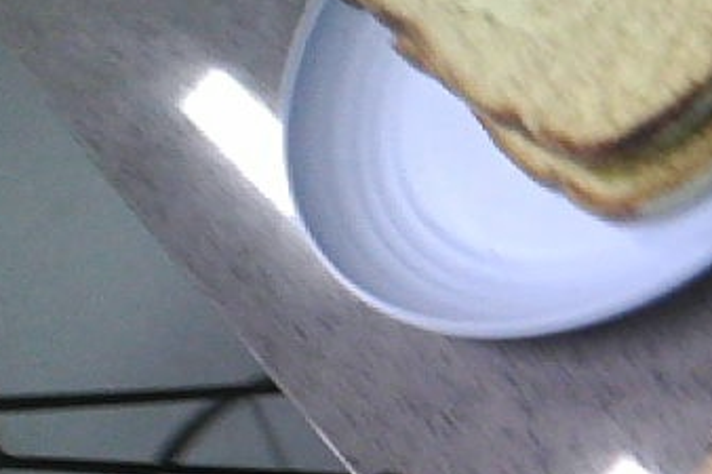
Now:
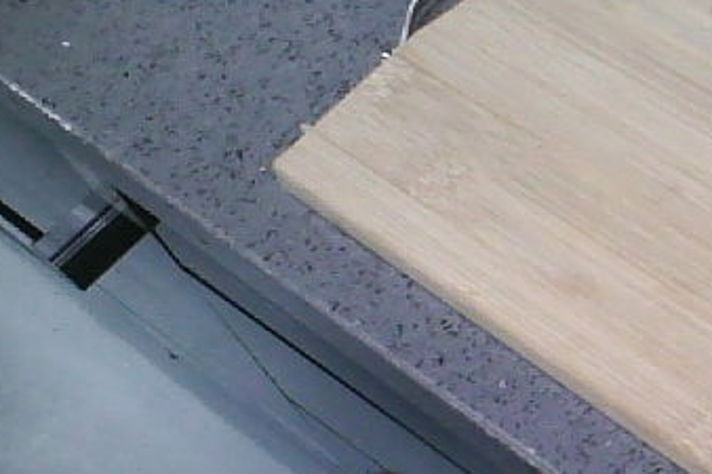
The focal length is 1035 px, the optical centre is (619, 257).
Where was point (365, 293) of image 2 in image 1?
out of view
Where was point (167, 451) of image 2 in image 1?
hidden
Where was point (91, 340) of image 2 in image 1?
hidden
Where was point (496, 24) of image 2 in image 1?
out of view
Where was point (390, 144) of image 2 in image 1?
out of view
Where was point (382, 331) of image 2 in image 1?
out of view
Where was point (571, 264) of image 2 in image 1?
out of view
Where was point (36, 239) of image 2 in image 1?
hidden
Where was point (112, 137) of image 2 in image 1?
out of view
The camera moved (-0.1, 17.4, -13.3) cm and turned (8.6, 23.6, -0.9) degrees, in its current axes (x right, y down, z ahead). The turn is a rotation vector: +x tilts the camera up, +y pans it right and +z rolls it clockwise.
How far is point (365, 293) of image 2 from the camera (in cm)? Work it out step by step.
In image 1: out of view, so can't triangulate
Estimated depth ≈ 36.7 cm
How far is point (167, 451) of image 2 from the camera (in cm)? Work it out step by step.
In image 1: hidden, so can't triangulate
Estimated depth ≈ 120.9 cm
